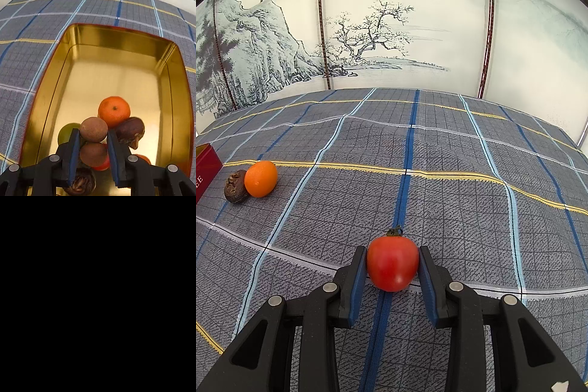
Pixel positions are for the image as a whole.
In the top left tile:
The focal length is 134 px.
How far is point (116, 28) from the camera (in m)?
0.180
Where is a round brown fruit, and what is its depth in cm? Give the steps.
Location: (94, 129)
Edge pixels: (79, 128), (107, 130)
Apparent size = sqrt((107 - 79)^2 + (130 - 128)^2) = 28 px
True size: about 2.5 cm
Depth = focal length * true size / apparent size = 134 * 2.5 / 28 = 12.0 cm
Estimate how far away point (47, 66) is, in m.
0.146
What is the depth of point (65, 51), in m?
0.193
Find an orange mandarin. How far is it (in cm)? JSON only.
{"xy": [113, 110], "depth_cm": 14.5}
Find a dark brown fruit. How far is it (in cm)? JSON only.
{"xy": [80, 183], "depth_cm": 11.8}
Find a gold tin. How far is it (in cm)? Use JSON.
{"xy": [178, 54], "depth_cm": 16.2}
